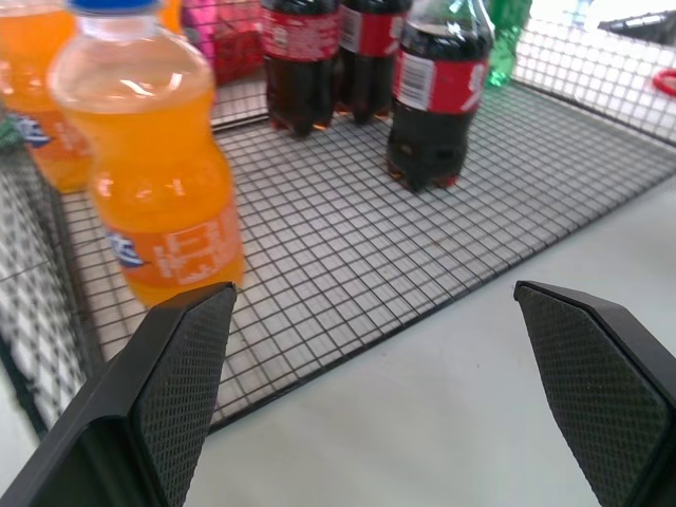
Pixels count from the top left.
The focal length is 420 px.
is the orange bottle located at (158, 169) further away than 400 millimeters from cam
no
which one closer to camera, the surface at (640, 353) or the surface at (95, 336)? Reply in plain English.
The closer one is the surface at (640, 353).
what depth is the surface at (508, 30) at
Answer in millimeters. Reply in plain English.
Maybe 423 millimeters.
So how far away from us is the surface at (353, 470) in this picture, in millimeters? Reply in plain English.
I'd say 172 millimeters.
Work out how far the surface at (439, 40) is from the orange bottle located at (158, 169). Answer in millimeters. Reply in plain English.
Best guess: 182 millimeters.
